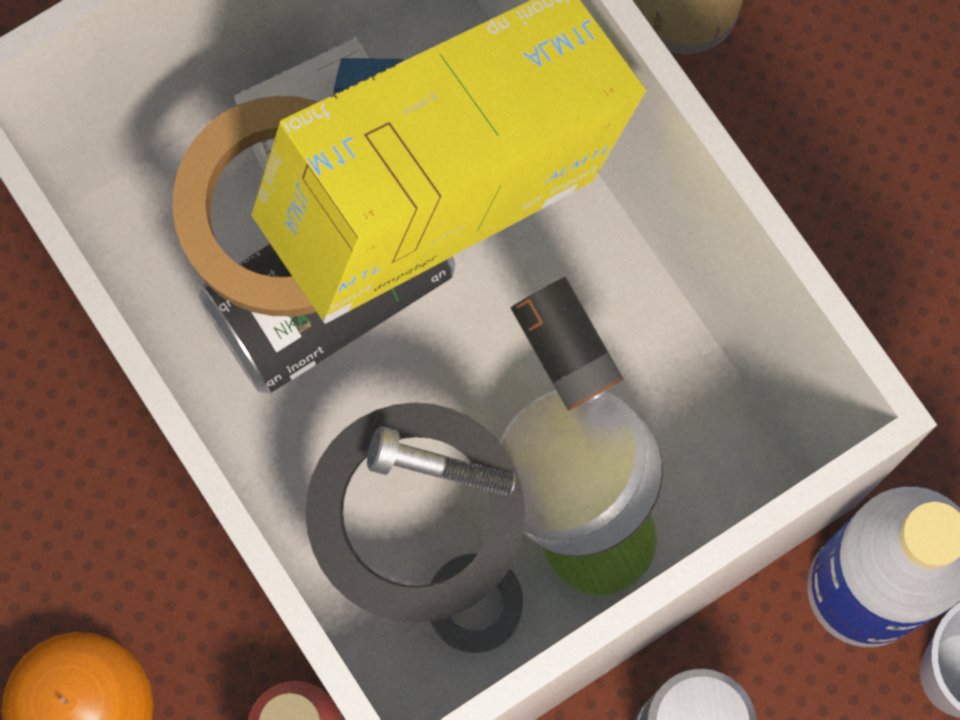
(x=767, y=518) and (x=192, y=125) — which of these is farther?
(x=192, y=125)

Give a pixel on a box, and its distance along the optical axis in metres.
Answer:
[443, 151], 1.029 metres

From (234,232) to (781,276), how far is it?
1.155ft

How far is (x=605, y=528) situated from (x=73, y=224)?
14.41 inches

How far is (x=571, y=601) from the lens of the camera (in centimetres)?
123.8

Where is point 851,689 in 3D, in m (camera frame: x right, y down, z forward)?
(0.203, 0.180, 1.231)

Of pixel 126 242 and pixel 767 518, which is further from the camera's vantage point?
pixel 126 242

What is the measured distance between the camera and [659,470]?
1166 millimetres

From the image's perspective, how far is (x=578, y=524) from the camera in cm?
114.4

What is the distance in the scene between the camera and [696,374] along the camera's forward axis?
126.8 cm

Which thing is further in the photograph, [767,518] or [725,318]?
[725,318]

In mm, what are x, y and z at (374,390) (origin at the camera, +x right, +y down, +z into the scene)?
(-59, 17, 1265)

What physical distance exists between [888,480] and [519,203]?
296mm

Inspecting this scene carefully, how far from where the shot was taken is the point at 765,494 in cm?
125.2

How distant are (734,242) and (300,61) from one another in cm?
31.5

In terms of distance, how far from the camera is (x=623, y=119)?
108.7 centimetres

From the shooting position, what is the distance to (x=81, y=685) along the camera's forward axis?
1.158 metres

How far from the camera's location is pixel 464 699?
122.5 centimetres
